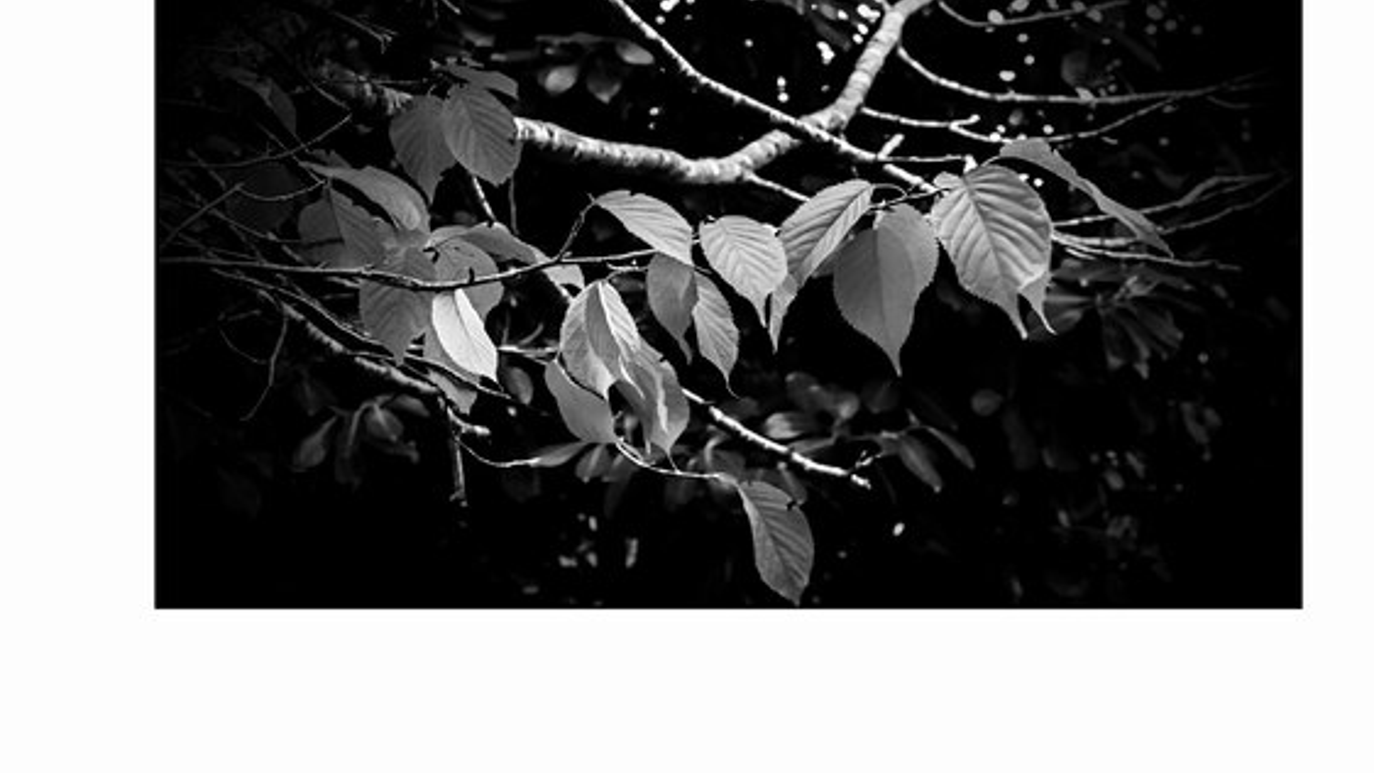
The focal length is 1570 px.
Find the real distance, not the image one, between the leaf seen at (1086,187) and the heart-shaped leaf seen at (996,236). Answer: roughly 0.086 metres
Less than 1 metre between the lens and the heart-shaped leaf seen at (996,236)? Write 1 for yes and 0 for no. Answer: 1
If you measured straight from the spot at (827,231) to the thin twig seen at (392,275) with a ruler, what would you get? Answer: roughly 0.305 metres
